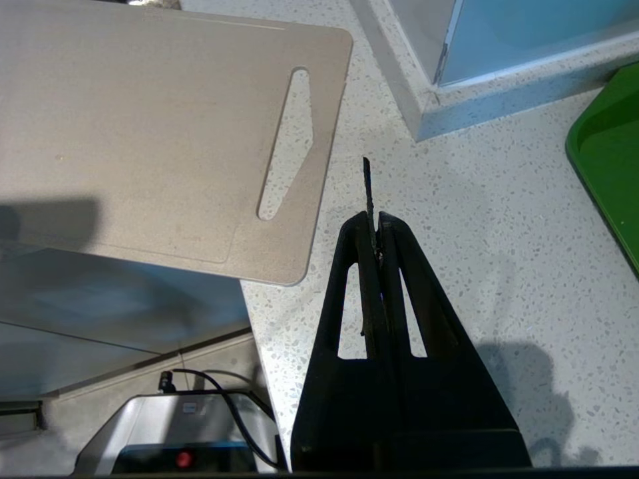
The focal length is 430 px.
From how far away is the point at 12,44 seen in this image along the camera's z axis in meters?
0.416

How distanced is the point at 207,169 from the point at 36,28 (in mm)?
242

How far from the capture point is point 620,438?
10.93 inches

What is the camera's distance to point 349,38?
15.67 inches

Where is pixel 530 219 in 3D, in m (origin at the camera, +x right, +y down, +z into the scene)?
(0.166, -0.016, 0.333)

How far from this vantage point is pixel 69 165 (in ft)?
1.189

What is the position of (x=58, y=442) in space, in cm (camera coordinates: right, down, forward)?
(-74.8, 58.3, 125.1)

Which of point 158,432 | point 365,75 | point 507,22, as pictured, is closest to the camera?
point 507,22

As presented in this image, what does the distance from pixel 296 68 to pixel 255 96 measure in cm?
4.7

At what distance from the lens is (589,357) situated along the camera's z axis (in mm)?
296

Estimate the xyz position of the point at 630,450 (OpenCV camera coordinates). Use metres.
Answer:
(0.207, 0.140, 0.275)

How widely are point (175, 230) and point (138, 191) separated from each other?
0.048m

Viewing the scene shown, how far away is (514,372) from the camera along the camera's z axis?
0.293 meters

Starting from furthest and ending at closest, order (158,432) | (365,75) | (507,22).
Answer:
(158,432) > (365,75) > (507,22)

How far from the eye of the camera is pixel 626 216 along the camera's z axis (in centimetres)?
33.2

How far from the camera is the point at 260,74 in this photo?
38.8cm

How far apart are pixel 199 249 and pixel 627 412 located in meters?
0.325

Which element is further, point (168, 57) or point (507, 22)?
point (168, 57)

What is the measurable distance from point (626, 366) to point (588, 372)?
0.028 metres

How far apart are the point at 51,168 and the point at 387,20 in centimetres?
29.8

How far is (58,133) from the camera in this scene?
1.232 ft

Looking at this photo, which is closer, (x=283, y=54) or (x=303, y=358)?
(x=303, y=358)
